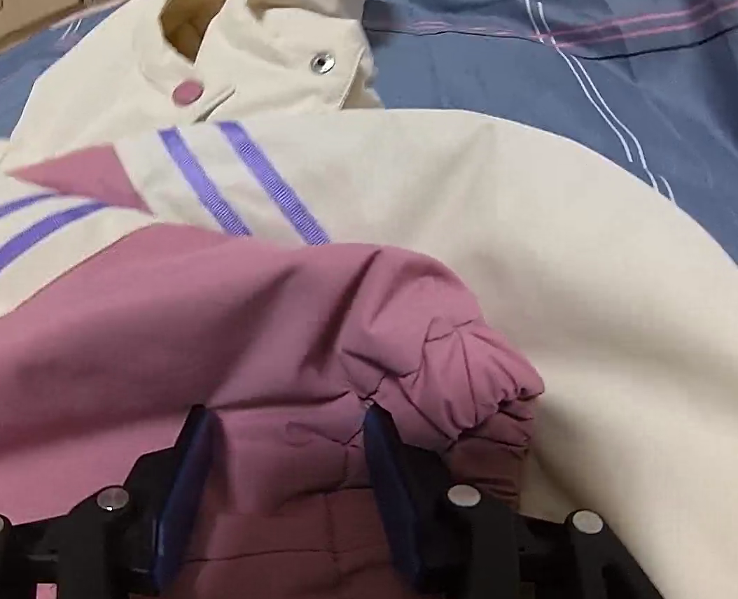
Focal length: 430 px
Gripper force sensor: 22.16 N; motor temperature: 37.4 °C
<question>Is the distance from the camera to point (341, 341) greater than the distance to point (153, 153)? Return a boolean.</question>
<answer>false</answer>
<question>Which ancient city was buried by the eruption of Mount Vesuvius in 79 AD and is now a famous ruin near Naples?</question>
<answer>Pompeii</answer>
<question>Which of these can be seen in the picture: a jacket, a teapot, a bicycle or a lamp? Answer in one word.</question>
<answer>Jacket</answer>
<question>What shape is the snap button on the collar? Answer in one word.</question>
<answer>Round</answer>
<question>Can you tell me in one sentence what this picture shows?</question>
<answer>A robot gripper with two dark fingers is positioned over a pink and cream jacket with purple stripes, lying on a blue patterned cloth.</answer>
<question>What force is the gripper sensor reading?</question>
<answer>22.16 N</answer>
